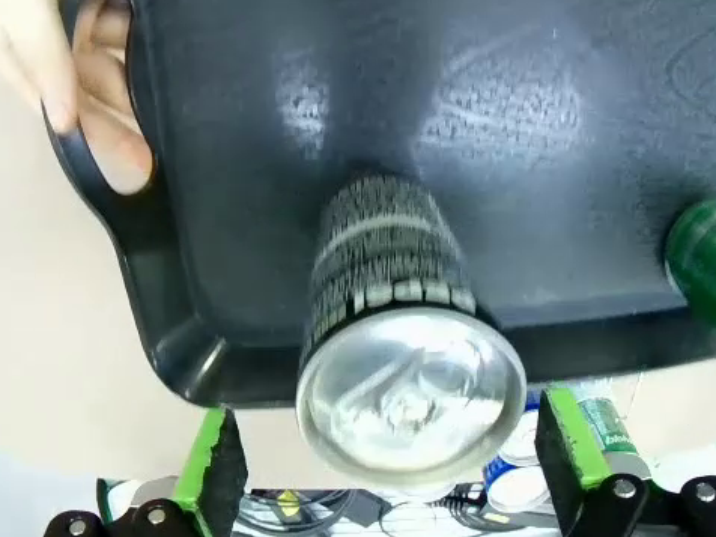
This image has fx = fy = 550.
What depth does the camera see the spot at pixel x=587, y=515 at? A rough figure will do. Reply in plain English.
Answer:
Roughly 3 inches.
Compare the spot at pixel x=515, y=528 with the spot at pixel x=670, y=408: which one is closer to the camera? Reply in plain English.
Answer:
The spot at pixel x=670, y=408 is closest.
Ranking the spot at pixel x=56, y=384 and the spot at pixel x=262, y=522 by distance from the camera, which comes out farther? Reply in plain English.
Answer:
The spot at pixel x=262, y=522 is further.
